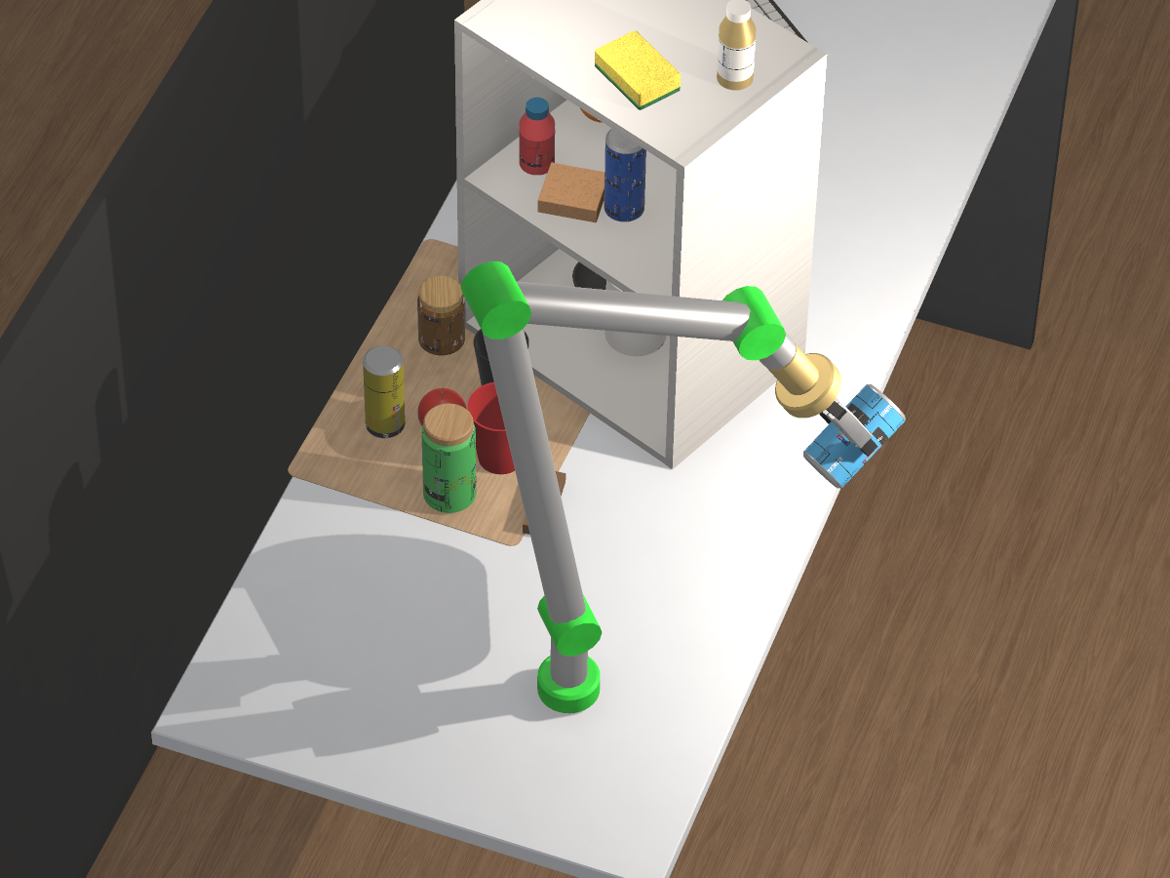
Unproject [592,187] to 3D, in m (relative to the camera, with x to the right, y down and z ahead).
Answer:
(0.010, -0.328, 5.667)

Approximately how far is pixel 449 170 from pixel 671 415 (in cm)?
164.6

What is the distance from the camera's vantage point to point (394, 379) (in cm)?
570.9

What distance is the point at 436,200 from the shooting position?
23.671 feet

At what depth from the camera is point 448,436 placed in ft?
18.375

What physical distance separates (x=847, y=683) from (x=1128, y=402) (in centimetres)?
75.6

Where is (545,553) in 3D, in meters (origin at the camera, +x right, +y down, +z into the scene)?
(-0.048, 0.139, 5.265)

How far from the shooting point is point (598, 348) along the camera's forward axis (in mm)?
5889

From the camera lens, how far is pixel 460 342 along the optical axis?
19.317 feet

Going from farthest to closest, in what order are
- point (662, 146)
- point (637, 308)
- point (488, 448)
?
point (488, 448) > point (662, 146) > point (637, 308)

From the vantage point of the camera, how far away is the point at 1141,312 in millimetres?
7190

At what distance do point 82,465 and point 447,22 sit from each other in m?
1.377

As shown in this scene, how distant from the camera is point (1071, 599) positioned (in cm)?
678.5

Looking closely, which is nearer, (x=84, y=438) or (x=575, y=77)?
(x=575, y=77)

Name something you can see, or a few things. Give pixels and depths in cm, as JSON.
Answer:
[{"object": "bottle", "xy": [736, 47], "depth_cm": 537.1}]

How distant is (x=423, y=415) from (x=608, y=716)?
52.9 cm

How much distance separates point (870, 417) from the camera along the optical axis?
5.332 metres
